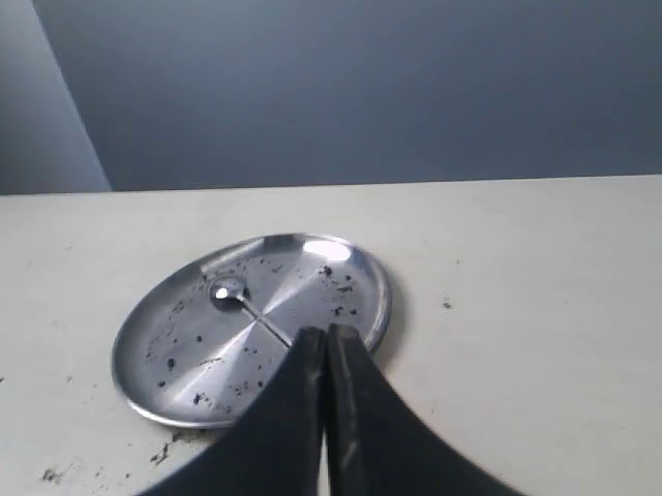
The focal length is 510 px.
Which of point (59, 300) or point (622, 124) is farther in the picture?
point (622, 124)

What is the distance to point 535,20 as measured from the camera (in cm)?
70.5

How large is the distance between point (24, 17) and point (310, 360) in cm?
130.9

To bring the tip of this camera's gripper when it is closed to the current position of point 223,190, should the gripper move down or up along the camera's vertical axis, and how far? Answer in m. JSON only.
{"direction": "up", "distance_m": 0.088}

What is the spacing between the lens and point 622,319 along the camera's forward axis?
0.390 m

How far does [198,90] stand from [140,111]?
17.3 centimetres

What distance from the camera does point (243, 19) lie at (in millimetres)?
890

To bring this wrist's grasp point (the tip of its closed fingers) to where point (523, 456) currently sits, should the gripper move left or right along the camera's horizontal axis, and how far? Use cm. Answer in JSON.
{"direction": "right", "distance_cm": 11.8}

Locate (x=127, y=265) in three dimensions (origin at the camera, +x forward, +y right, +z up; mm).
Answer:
(645, -254, -48)

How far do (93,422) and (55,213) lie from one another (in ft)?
1.727

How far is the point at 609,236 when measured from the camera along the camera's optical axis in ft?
1.583

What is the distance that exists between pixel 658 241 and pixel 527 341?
0.179m

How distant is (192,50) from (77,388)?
697 millimetres

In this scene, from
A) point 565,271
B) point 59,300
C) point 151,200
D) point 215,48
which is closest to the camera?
point 565,271

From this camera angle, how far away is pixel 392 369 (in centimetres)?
39.1

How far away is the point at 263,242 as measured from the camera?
571 millimetres

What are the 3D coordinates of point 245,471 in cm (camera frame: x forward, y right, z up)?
(6.3, -1.0, -3.0)

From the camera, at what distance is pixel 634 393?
0.334m

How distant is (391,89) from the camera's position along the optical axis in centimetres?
83.8

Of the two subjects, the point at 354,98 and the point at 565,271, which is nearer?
the point at 565,271

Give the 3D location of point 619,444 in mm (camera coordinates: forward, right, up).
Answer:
(306, 172, -130)

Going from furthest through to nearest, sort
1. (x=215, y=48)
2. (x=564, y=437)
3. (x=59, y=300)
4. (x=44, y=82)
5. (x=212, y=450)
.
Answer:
(x=44, y=82)
(x=215, y=48)
(x=59, y=300)
(x=564, y=437)
(x=212, y=450)

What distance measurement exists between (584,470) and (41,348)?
0.501 meters

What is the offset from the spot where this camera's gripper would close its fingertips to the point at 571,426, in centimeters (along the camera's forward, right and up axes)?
(20.2, 15.2, -9.3)

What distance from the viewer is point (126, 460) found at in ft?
1.248

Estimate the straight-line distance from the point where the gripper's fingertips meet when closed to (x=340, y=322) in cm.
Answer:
32.6
